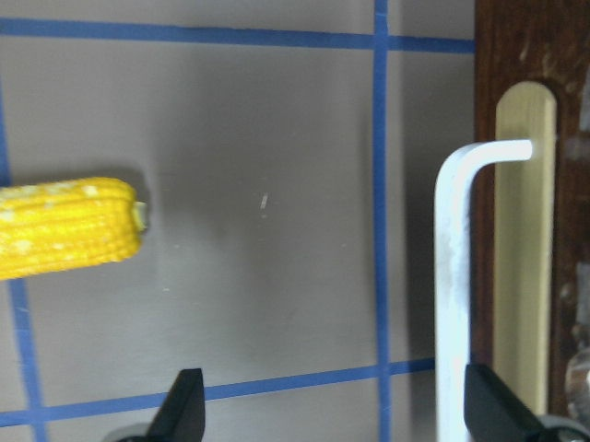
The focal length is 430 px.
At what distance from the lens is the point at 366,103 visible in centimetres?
29.5

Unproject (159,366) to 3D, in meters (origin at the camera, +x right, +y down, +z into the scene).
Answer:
(-0.093, 0.097, 0.289)

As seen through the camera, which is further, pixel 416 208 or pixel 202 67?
pixel 416 208

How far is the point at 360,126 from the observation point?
0.30 m

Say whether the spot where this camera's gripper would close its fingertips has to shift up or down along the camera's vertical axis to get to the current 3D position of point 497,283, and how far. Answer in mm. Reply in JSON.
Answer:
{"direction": "up", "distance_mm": 31}

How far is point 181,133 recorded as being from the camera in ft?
0.89

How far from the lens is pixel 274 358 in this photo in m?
0.31

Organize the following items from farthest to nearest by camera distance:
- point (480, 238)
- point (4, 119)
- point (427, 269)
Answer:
point (427, 269), point (4, 119), point (480, 238)

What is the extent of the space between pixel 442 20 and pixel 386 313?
214 millimetres

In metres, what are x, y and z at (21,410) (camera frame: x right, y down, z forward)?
(-0.178, 0.121, 0.274)

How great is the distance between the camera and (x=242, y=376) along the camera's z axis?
0.993 ft

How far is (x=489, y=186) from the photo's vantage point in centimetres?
19.0

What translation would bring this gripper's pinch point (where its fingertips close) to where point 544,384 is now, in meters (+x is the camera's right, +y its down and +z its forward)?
(0.087, 0.007, 0.011)

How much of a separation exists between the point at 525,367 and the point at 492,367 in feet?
0.07

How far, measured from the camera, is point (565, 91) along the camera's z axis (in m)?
0.15

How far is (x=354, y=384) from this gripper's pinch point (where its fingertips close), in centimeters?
17.8

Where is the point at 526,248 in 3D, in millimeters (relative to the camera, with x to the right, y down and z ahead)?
(92, 10, 172)

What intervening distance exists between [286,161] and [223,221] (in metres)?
0.06

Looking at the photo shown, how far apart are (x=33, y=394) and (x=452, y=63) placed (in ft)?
1.18

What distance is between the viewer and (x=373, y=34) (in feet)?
0.95

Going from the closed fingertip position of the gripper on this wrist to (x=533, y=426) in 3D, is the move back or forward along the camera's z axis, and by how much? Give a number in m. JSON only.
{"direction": "back", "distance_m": 0.051}

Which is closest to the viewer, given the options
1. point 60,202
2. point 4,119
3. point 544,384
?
point 544,384

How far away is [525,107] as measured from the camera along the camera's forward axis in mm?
166

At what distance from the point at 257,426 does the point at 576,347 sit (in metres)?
0.23

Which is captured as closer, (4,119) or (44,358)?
(4,119)

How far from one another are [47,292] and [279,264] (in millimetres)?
148

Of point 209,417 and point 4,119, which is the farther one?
point 209,417
